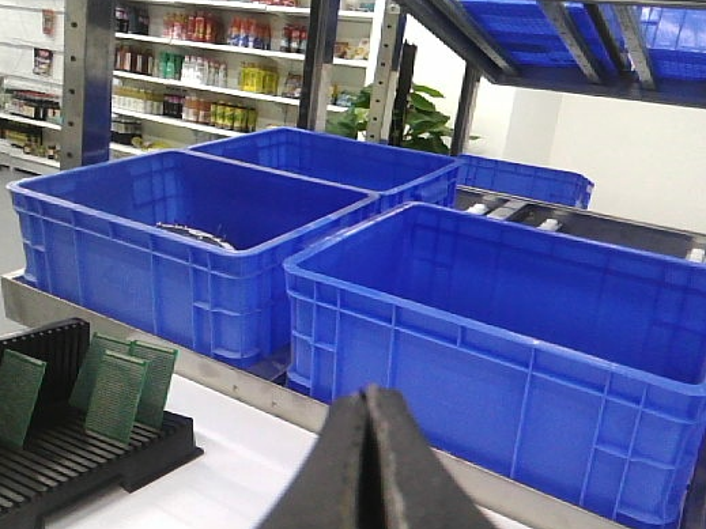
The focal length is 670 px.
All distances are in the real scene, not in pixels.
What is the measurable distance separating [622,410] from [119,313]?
0.623 metres

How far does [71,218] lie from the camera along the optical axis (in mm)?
867

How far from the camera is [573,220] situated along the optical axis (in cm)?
151.5

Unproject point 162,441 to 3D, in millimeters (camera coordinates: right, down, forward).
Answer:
(-176, 164, 625)

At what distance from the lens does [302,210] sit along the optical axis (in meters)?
1.066

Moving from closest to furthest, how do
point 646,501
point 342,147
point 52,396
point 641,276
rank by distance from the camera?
point 646,501 → point 52,396 → point 641,276 → point 342,147

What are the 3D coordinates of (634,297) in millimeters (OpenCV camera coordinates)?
(348, 40, 831)

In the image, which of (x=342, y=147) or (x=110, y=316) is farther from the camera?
(x=342, y=147)

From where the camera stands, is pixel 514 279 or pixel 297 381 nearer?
pixel 297 381

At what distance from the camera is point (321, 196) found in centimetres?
104.0

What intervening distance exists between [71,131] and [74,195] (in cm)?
11.3

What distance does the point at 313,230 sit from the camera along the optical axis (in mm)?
834

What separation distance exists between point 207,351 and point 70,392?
163 millimetres

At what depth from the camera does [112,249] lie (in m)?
0.845

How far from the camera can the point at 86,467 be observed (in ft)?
1.854

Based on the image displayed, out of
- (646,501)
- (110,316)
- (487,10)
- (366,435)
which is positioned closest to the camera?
(366,435)

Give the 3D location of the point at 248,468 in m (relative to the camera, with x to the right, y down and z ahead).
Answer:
(-0.102, 0.198, 0.654)

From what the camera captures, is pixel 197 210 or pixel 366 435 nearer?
pixel 366 435

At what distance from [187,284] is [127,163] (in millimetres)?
399

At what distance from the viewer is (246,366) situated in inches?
31.26

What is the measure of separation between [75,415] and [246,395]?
19.3 centimetres

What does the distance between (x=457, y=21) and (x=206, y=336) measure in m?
1.283

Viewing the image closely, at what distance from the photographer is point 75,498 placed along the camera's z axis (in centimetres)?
55.2
